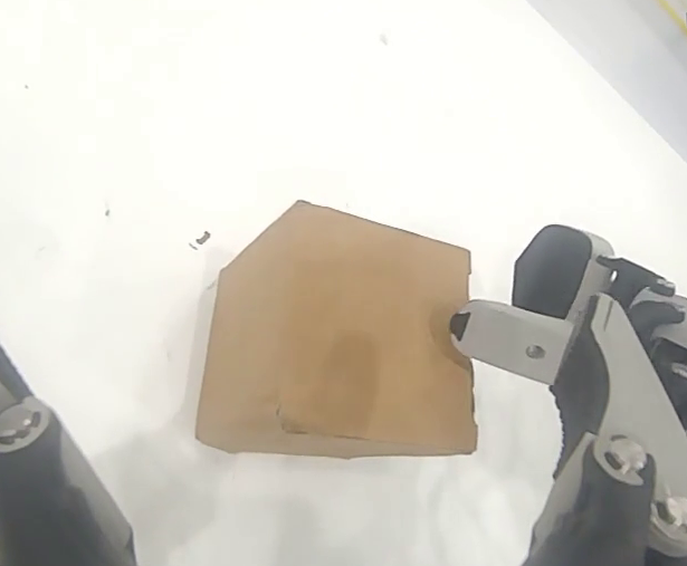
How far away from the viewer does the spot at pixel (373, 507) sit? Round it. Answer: The depth is 26 cm.
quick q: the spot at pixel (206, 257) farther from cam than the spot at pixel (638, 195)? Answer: no
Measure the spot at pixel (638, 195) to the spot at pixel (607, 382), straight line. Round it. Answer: Roughly 48 cm in a straight line.
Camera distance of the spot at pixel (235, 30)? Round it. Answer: Close to 30 cm.
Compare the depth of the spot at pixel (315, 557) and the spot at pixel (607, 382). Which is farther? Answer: The spot at pixel (315, 557) lies farther out.
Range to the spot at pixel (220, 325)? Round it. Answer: It's 22 cm away.
